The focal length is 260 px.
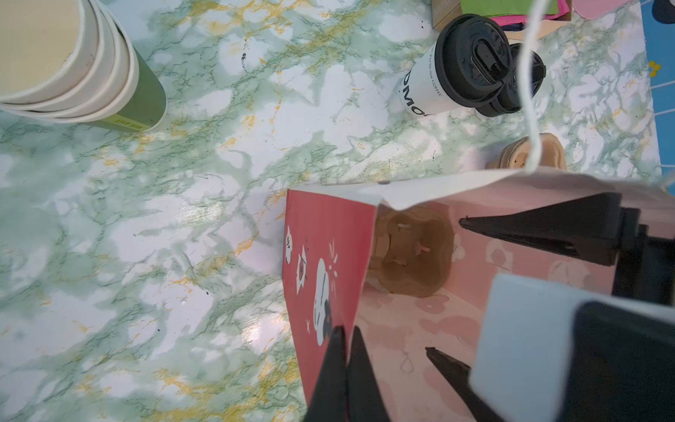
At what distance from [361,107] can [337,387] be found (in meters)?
0.329

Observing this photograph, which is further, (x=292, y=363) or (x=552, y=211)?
(x=292, y=363)

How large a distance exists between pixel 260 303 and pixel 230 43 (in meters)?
0.298

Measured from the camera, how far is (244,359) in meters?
0.335

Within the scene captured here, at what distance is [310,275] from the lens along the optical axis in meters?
0.156

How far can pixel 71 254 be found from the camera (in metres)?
0.278

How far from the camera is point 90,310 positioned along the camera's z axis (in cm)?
28.8

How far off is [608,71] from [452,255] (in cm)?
52.0

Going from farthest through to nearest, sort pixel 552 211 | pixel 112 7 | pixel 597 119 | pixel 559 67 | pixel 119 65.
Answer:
pixel 597 119
pixel 559 67
pixel 112 7
pixel 119 65
pixel 552 211

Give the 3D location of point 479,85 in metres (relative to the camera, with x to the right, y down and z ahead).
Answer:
(0.143, -0.119, 0.247)

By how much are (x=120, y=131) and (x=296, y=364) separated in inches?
13.10

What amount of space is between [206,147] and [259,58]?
0.392 ft

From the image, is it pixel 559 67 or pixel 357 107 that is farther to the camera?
pixel 559 67

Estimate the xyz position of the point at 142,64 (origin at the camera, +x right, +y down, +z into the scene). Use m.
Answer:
(-0.161, -0.113, 0.207)

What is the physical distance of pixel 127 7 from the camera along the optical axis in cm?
26.7

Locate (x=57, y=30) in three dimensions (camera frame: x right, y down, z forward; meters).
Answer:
(-0.151, -0.091, 0.136)

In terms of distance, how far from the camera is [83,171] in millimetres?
273

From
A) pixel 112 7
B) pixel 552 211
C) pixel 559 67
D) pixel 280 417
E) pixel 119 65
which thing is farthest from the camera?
pixel 559 67

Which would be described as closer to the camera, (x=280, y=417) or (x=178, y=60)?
(x=178, y=60)

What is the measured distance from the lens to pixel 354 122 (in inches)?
13.53

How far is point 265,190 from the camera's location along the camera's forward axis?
1.057 ft

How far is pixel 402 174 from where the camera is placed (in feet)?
1.214

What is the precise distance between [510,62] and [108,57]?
34.2 centimetres
